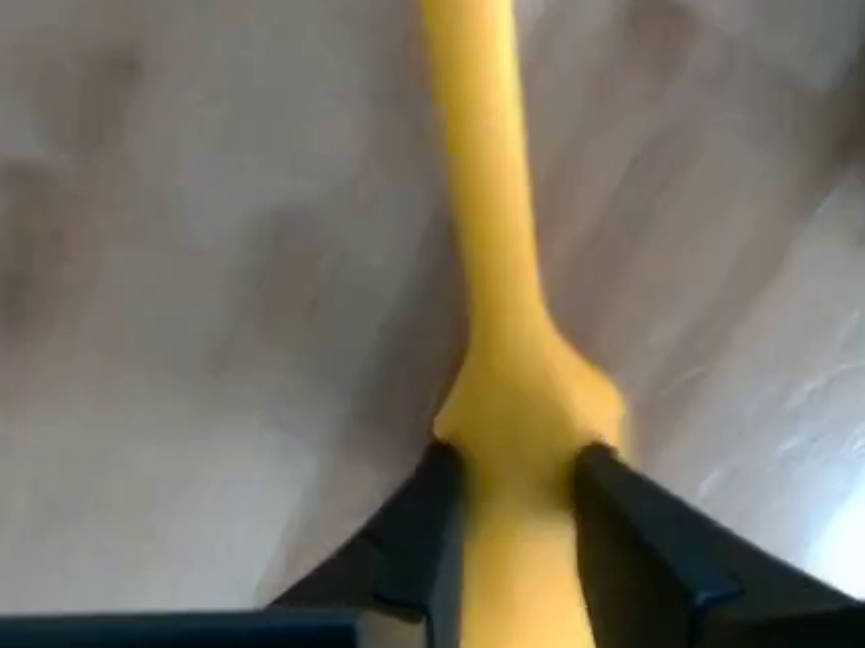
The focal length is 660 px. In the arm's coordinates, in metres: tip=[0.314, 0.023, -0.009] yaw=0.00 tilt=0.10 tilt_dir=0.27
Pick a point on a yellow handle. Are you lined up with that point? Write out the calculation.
Yellow handle: pixel (531, 406)
Going straight down, the gripper lands at: (522, 467)
Error right in the image ≈ -0.001 m
Error up in the image ≈ 0.016 m
Image right, in the arm's axes = (cos(yaw), sin(yaw)) = (cos(0.00), sin(0.00)) = (1.000, 0.000)
Image up, in the arm's axes = (-sin(yaw), cos(yaw)) = (0.000, 1.000)
Move = error right × image right + error up × image up = -0.001 × (1.000, 0.000) + 0.016 × (0.000, 1.000) = (-0.001, 0.016) m
Target = tip + move = (0.314, 0.023) + (-0.001, 0.016) = (0.313, 0.039) m
Length of the move = √((-0.001)² + 0.016²) = 0.016 m
Lined up (within 0.02 m)? 0.016 < 0.02, so yes
